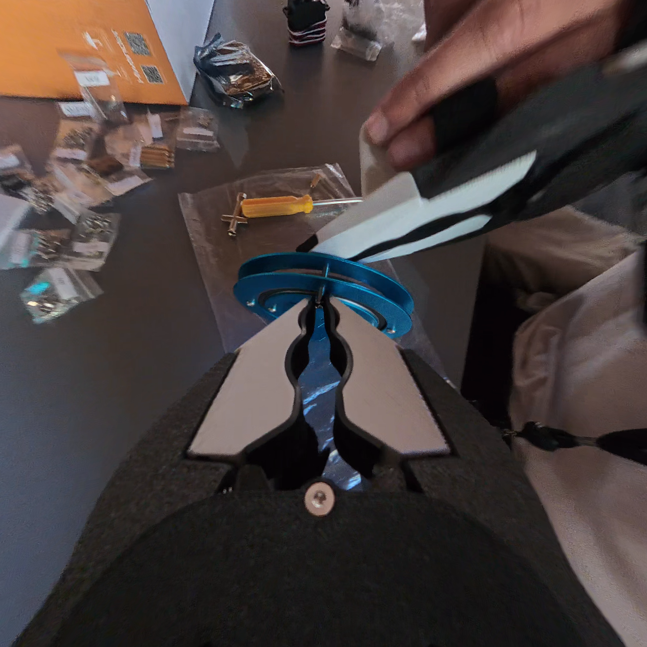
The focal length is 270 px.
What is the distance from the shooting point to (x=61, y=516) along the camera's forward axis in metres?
0.199

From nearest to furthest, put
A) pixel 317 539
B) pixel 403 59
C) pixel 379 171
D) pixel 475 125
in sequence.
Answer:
pixel 317 539 → pixel 475 125 → pixel 379 171 → pixel 403 59

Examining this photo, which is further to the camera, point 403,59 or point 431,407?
point 403,59

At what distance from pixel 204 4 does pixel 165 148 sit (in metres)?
0.217

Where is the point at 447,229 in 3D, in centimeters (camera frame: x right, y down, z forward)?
(6.4, -4.9, 14.1)

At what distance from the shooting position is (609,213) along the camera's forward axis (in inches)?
20.52

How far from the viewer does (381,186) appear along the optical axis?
115mm

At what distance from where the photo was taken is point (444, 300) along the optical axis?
26.4cm

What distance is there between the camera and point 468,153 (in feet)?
0.314

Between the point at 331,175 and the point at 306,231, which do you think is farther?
the point at 331,175

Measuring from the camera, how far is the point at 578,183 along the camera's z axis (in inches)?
4.72

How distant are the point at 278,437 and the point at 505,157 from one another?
0.114 meters

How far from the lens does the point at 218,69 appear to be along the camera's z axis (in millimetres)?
301

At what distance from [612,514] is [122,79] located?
23.63 inches

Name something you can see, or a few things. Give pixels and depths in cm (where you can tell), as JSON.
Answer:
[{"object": "clear plastic bag", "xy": [217, 224]}, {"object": "blue double-ring assembly", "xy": [324, 290]}, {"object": "dark table", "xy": [105, 367], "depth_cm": 22.9}]

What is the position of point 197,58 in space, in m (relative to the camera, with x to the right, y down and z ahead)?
(-0.136, -0.286, 0.293)

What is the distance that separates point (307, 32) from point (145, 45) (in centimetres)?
19.9

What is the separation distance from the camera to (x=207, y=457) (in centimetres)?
6.3
